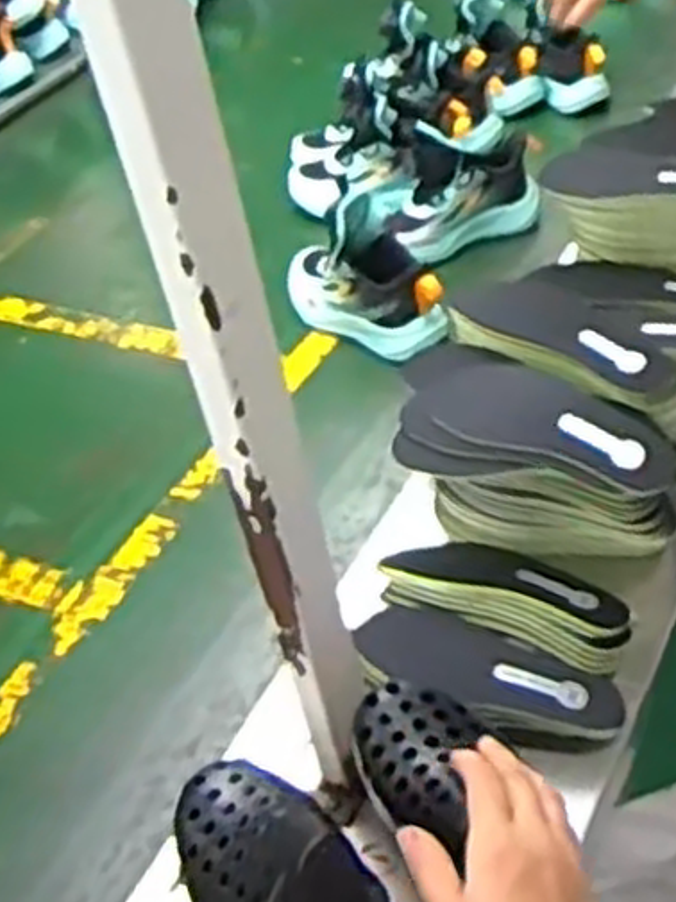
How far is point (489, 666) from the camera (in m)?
0.737
